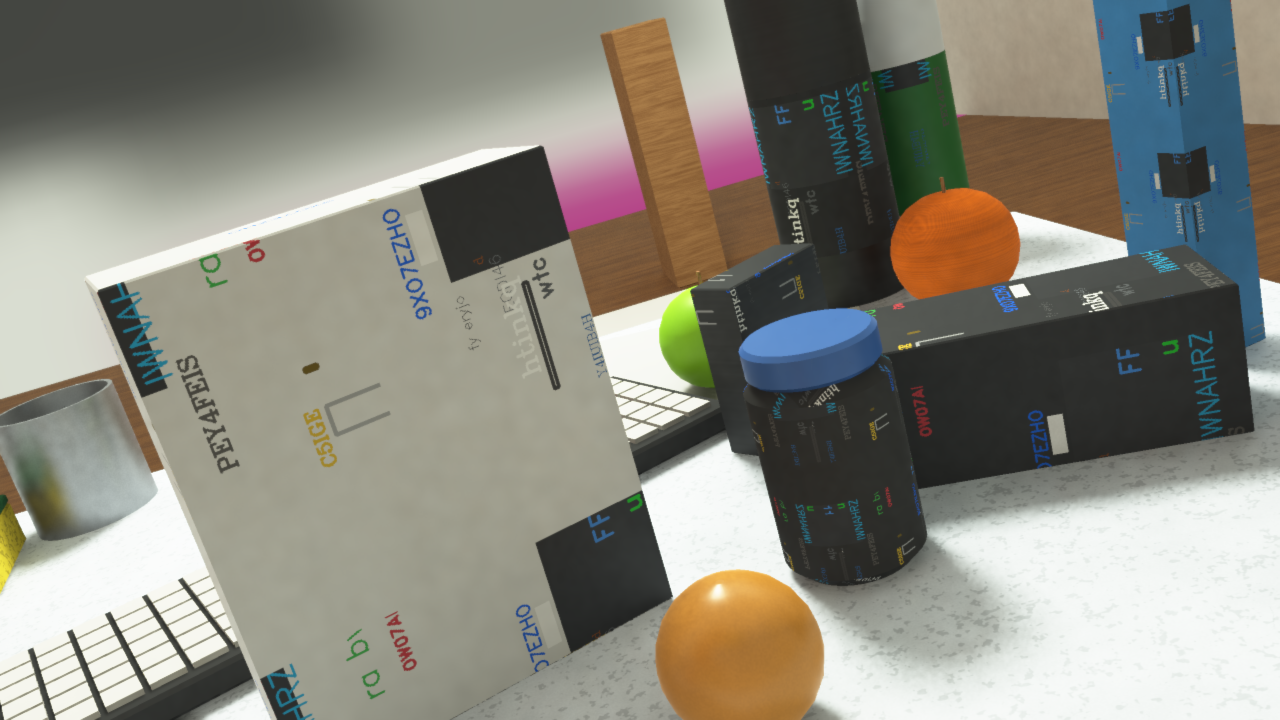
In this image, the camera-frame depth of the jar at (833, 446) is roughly 43.2 cm.
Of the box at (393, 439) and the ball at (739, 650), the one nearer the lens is the ball.
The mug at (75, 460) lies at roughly 77.1 cm from the camera.
